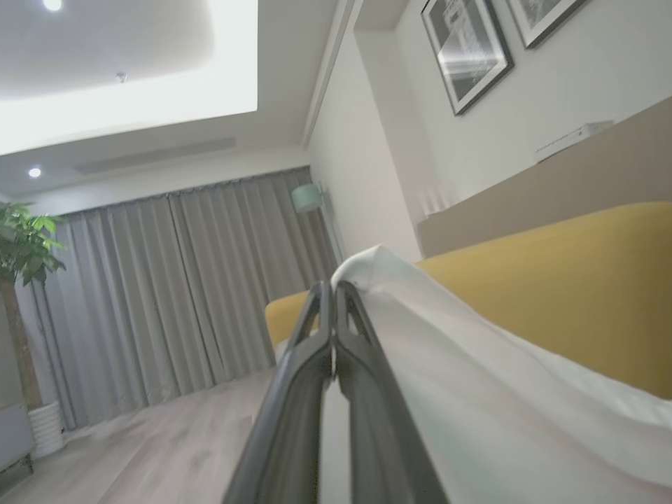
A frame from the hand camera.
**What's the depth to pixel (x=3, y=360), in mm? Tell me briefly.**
The depth of pixel (x=3, y=360) is 2502 millimetres.

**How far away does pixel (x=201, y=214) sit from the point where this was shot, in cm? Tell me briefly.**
The distance between the lens and pixel (x=201, y=214) is 364.3 centimetres.

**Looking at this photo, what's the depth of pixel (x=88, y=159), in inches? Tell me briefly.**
In this image, the depth of pixel (x=88, y=159) is roughly 120.7 inches.

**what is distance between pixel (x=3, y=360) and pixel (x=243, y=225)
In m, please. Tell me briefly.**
Pixel (x=243, y=225) lies at a distance from pixel (x=3, y=360) of about 2.312 metres.

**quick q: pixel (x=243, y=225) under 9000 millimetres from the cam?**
yes

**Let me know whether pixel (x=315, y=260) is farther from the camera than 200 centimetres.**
yes

